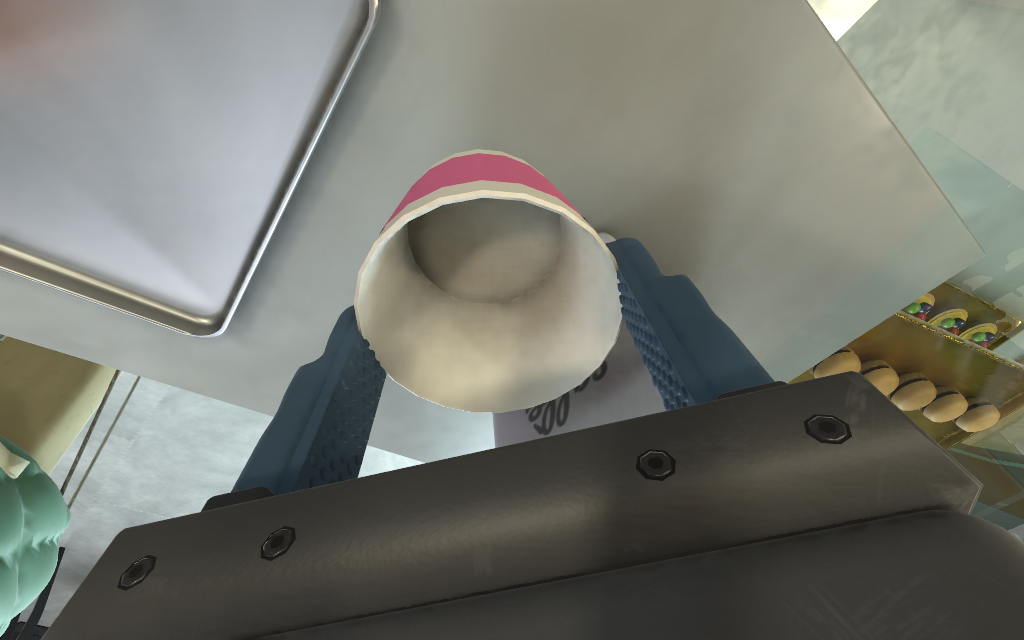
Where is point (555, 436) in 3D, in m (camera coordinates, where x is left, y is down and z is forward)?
(-0.006, 0.016, 0.066)

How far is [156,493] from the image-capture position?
2307 millimetres

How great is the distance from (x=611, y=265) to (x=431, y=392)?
0.074 metres

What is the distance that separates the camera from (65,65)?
17.3 cm

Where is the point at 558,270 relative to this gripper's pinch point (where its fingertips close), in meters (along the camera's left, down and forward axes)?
(-0.024, -0.012, 0.028)

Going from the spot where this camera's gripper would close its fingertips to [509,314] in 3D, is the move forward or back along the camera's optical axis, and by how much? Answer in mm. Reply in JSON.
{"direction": "forward", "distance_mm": 38}

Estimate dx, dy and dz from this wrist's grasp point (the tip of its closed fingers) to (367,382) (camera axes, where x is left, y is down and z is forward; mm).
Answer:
(34, 24, -21)

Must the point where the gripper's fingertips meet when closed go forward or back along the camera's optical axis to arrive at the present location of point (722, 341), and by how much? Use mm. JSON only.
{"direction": "back", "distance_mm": 60}

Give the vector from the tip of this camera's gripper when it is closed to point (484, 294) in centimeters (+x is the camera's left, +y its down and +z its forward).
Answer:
(0.5, -0.4, 3.9)

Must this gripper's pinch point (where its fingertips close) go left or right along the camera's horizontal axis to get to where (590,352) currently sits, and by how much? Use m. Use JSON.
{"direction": "right", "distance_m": 0.033}

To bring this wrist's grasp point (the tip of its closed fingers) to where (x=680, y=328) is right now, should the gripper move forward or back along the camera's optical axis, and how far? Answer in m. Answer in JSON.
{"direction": "back", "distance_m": 0.054}

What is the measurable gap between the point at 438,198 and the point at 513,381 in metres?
0.082

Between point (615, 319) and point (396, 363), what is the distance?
2.80 inches

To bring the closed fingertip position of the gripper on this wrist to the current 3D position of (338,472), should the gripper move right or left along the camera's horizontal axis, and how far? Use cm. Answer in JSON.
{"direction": "left", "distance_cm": 3.3}

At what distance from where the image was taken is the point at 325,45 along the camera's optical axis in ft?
0.579

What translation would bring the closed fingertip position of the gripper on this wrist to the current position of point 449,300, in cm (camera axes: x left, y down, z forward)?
(1.9, -0.1, 3.5)

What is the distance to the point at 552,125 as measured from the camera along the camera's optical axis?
20.7 centimetres

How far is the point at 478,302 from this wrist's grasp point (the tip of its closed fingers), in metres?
0.042

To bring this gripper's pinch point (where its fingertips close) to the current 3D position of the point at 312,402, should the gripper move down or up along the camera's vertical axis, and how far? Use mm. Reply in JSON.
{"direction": "down", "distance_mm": 26}

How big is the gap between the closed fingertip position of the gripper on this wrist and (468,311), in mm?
39
